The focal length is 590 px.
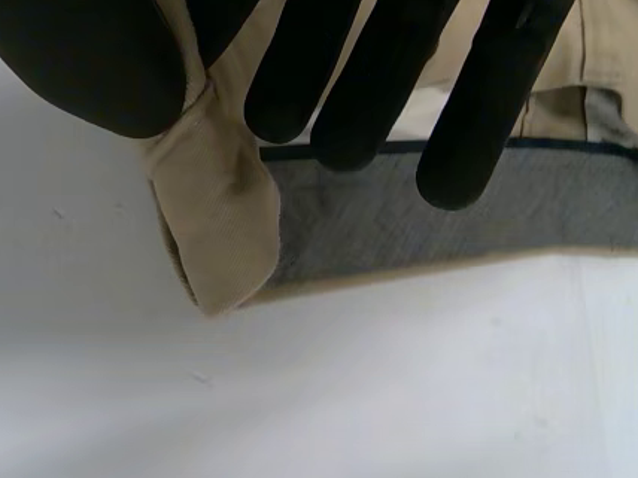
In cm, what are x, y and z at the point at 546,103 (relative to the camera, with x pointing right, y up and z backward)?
(9.6, 5.8, -25.4)

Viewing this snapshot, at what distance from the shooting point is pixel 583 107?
0.26m

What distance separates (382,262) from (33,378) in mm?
135

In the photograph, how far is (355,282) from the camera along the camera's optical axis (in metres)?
0.23

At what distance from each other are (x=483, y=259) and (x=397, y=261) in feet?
0.12

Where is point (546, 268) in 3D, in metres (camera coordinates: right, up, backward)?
(0.096, -0.012, -0.260)

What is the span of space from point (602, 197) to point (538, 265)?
42 mm

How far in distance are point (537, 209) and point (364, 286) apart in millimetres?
81

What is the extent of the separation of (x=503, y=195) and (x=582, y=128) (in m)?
0.05

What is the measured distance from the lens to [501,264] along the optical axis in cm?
25.5

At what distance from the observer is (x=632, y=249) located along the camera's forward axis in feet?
0.89

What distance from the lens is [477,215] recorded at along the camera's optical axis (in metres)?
0.25

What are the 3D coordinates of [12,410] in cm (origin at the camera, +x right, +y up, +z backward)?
(-10.7, -6.0, -20.2)

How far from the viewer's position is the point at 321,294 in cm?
23.2

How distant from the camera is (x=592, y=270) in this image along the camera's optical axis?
10.53 inches

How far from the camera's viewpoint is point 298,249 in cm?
22.5

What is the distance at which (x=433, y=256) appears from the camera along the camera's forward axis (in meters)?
0.24
